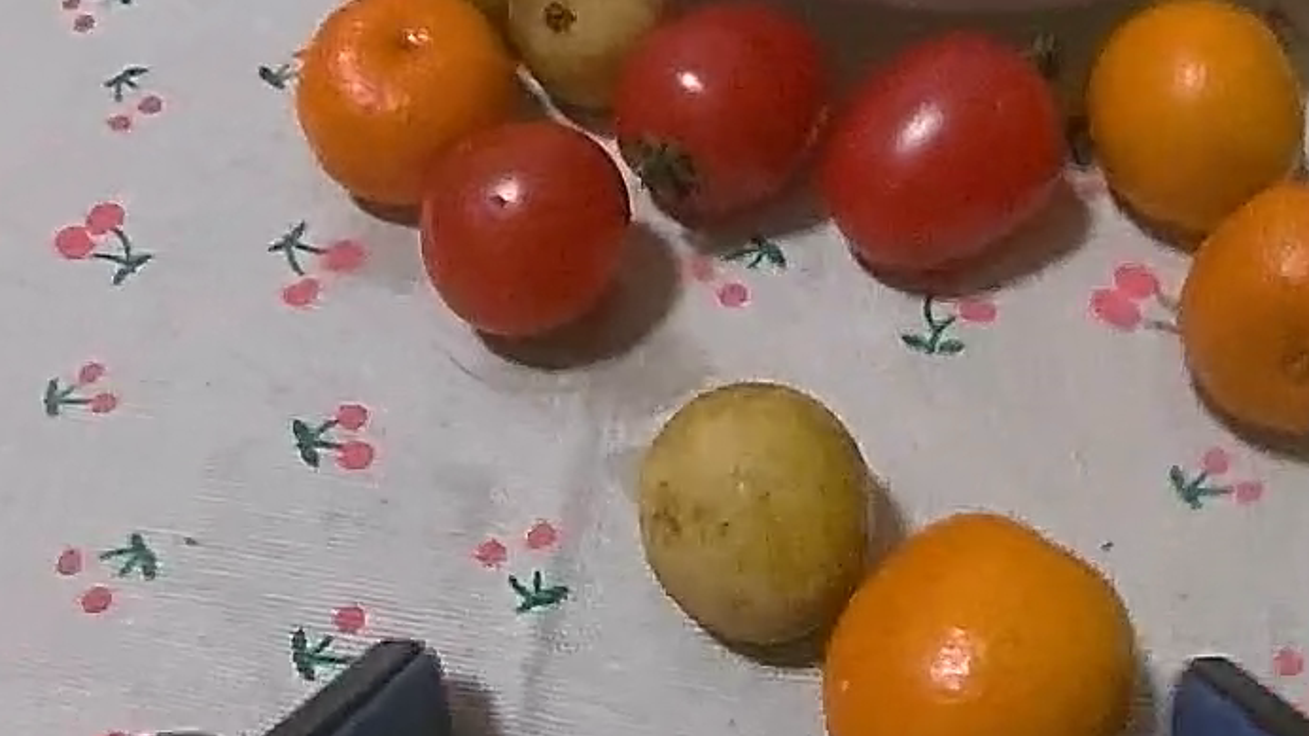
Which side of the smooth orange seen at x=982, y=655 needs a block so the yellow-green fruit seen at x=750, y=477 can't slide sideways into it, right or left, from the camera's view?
Left.
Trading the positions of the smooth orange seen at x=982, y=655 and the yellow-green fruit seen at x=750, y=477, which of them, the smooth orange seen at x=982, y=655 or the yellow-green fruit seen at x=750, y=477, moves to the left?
The smooth orange.
